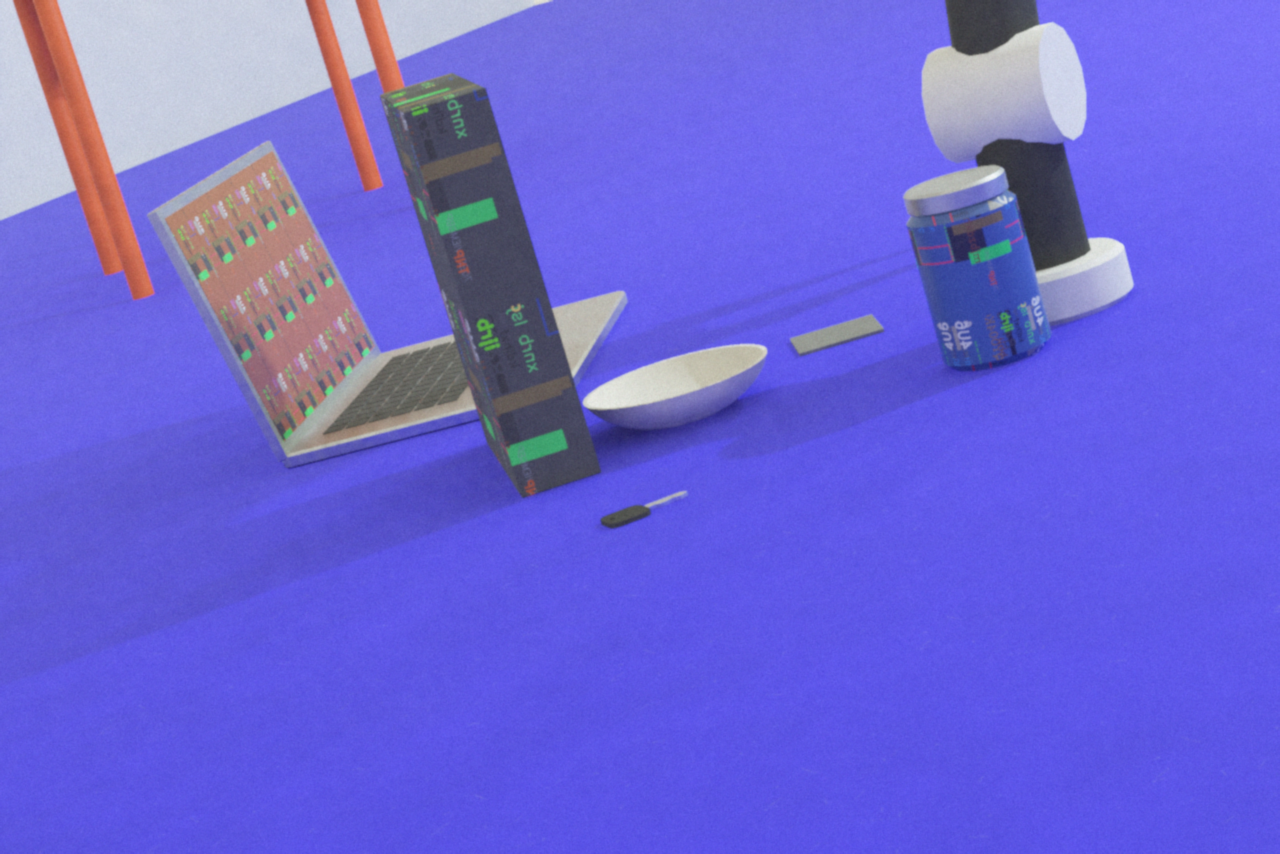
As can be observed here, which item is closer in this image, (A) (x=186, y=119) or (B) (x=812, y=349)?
(B) (x=812, y=349)

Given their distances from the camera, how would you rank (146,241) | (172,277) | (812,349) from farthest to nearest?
(146,241) > (172,277) > (812,349)

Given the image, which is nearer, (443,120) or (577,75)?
(443,120)

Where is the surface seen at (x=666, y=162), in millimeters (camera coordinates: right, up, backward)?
(31, 311, -3263)

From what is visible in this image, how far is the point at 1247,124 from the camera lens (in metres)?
2.392

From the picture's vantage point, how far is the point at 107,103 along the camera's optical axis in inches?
219.04

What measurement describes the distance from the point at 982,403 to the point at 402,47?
4.901 m

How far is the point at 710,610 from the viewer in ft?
4.755

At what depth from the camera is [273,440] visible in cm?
212.7

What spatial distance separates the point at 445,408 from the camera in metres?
2.126

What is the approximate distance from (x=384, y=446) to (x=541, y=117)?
214.0 cm

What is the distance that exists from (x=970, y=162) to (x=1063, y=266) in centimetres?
77.4

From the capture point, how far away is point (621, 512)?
1.691 meters

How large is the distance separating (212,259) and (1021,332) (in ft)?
2.278

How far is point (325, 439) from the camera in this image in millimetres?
2144

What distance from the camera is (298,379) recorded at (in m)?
2.227

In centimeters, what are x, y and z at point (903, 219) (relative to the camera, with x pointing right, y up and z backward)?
(23.1, 18.2, -242.5)
